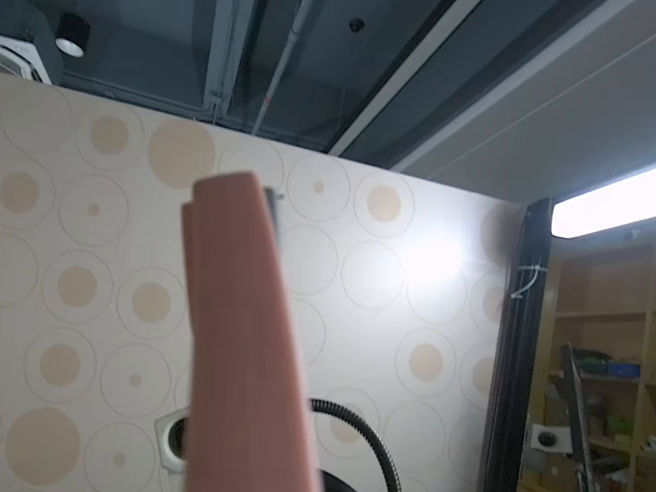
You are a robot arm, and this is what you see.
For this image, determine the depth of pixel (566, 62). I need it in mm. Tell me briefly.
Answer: 2367 mm.
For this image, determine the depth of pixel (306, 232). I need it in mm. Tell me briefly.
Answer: 764 mm.
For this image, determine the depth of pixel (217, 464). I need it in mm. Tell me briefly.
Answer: 59 mm.
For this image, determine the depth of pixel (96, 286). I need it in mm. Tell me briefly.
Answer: 654 mm.
